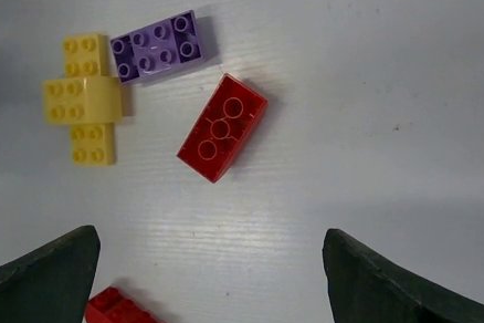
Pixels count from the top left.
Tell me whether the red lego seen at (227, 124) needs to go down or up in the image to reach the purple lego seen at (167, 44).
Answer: Up.
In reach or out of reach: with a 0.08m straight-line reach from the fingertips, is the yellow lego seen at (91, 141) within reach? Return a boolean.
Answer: False
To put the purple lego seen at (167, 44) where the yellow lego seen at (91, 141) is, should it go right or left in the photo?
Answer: Left.
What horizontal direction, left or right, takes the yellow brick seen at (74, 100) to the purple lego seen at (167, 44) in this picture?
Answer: Right.
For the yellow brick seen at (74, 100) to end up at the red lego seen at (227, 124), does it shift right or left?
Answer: Right.
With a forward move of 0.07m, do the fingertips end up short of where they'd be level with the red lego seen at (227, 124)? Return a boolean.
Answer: True
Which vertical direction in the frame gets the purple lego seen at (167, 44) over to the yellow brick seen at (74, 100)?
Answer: Down.
